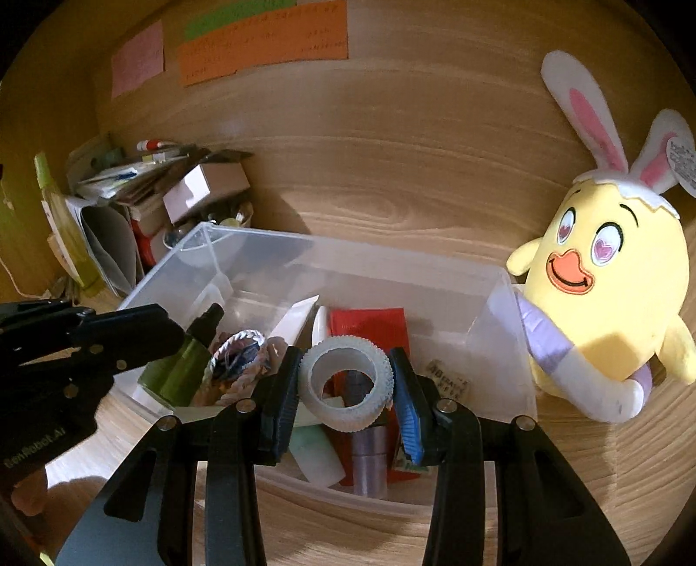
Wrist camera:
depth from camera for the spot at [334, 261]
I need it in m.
about 0.203 meters
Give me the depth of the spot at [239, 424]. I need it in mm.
about 67 millimeters
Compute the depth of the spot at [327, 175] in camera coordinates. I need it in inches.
about 10.0 inches
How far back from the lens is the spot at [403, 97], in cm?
about 18.3 centimeters
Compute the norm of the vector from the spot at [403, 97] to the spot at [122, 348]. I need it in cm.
about 25.8 centimeters
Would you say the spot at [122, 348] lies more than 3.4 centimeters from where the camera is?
yep
